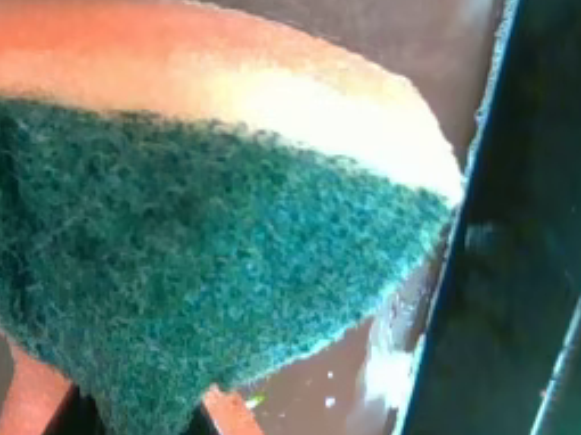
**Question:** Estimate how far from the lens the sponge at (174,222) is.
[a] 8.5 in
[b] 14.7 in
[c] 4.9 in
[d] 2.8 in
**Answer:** d

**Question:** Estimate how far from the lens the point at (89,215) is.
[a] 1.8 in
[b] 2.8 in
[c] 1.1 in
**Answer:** b

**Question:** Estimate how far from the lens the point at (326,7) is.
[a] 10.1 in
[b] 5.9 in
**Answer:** b

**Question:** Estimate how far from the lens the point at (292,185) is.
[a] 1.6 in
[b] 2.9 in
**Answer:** b

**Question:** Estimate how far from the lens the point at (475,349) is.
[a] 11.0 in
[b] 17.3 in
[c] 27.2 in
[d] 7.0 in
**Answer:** d

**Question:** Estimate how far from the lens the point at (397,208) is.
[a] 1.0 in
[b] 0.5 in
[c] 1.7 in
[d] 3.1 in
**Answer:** d

